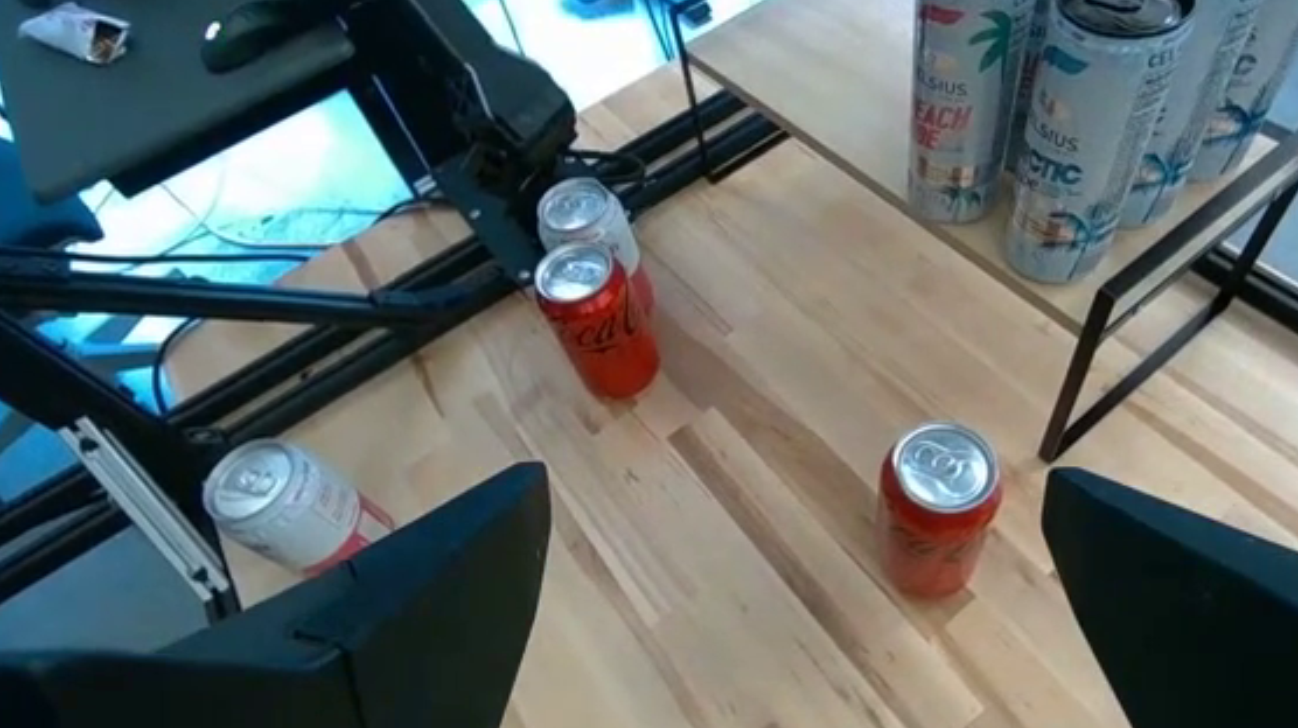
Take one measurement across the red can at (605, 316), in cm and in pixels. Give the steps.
Physical span ≈ 5.9 cm
Opposite edges: (561, 338), (636, 301)
Apparent span = √((636 - 561)² + (338 - 301)²) = 84 px
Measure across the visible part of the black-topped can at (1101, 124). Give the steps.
Physical span ≈ 5.3 cm
Opposite edges: (1033, 99), (1144, 141)
Apparent span = √((1144 - 1033)² + (141 - 99)²) = 119 px
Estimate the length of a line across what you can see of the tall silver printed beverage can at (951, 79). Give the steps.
Physical span ≈ 5.0 cm
Opposite edges: (915, 76), (1013, 86)
Apparent span = √((1013 - 915)² + (86 - 76)²) = 99 px
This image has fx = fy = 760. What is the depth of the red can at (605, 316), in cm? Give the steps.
Distance from the camera = focal length · physical span / apparent span = 760 · 5.9 / 84 = 53.4 cm
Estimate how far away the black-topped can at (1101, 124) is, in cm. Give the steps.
Distance from the camera = focal length · physical span / apparent span = 760 · 5.3 / 119 = 33.8 cm
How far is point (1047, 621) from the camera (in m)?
0.462
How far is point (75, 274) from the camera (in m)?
0.472
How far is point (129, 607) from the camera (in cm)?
56.6
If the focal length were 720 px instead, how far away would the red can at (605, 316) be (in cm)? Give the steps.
Distance from the camera = focal length · physical span / apparent span = 720 · 5.9 / 84 = 50.6 cm
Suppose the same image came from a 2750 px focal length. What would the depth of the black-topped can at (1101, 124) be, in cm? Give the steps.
Distance from the camera = focal length · physical span / apparent span = 2750 · 5.3 / 119 = 122.5 cm
